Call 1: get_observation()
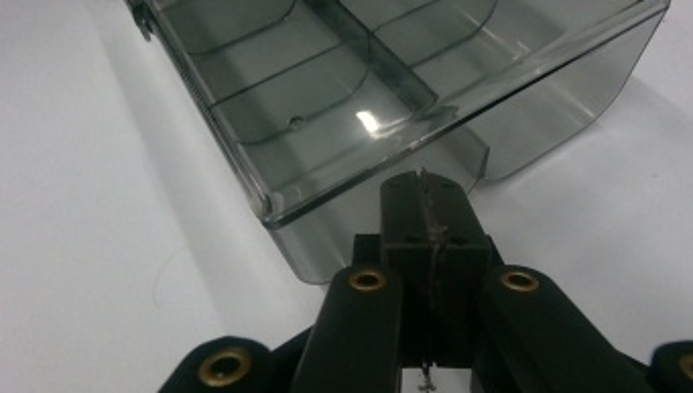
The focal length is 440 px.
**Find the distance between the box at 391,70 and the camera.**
15.2 centimetres from the camera.

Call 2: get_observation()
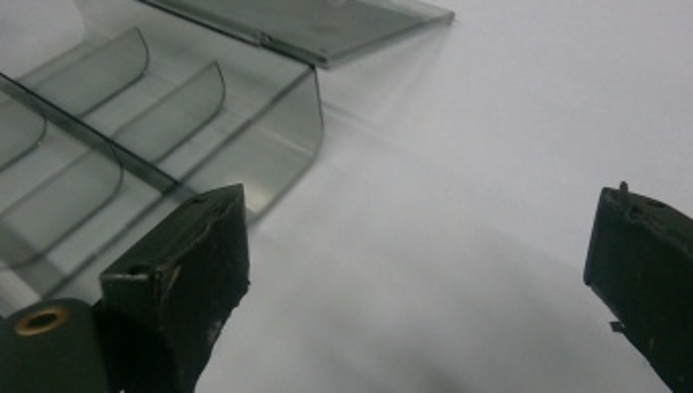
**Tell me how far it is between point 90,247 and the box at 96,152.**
3.8 centimetres or so.

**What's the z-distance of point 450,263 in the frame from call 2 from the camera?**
Close to 16.1 centimetres.

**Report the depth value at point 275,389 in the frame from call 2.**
Approximately 14.0 centimetres.

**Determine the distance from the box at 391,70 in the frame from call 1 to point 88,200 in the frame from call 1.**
That's roughly 11.5 centimetres.

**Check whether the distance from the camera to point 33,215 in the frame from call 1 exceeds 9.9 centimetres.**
yes

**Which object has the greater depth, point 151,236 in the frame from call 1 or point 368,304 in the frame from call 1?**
Point 151,236 in the frame from call 1 is farther.

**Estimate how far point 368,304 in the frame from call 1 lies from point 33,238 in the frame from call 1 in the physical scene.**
Roughly 13.7 centimetres.

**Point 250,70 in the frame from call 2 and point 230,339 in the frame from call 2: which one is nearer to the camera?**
Looks like point 230,339 in the frame from call 2.

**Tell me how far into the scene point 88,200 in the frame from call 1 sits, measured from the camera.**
Looks like 15.9 centimetres.

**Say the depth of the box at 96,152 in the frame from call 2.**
That's 18.2 centimetres.

